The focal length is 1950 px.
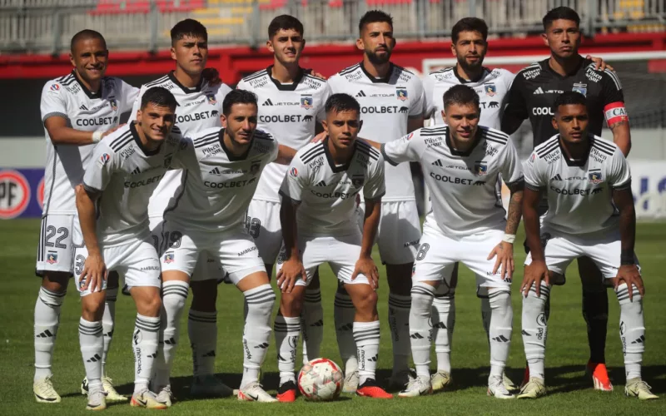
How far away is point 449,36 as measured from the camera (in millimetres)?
46844

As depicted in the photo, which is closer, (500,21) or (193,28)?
(193,28)

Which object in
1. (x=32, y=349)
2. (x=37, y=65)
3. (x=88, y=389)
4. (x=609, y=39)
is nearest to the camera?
(x=88, y=389)

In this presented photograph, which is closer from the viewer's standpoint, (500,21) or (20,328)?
(20,328)

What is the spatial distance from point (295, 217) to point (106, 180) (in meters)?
1.83

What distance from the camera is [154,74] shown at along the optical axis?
53875mm

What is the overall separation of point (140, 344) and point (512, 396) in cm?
262

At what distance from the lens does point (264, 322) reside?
13.7 metres

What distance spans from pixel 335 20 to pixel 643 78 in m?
8.39

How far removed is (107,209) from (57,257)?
0.67 meters

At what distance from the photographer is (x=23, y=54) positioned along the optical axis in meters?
53.9

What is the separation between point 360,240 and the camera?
579 inches

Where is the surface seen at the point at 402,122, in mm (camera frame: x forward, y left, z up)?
(15398, -548, 673)

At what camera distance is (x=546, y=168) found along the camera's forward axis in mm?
13586

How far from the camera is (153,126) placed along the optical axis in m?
12.9

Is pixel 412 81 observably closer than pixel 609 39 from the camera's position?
Yes

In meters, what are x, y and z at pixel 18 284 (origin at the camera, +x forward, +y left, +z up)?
(26.75, 4.30, -1.04)

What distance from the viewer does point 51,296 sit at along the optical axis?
1397 cm

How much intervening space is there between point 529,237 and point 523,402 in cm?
123

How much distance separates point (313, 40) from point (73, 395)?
3566 centimetres

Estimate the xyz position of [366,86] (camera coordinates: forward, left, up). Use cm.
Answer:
(1543, -27, 96)

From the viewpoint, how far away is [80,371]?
1581 centimetres

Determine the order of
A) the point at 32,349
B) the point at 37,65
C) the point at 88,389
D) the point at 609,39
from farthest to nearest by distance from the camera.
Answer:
the point at 37,65
the point at 609,39
the point at 32,349
the point at 88,389
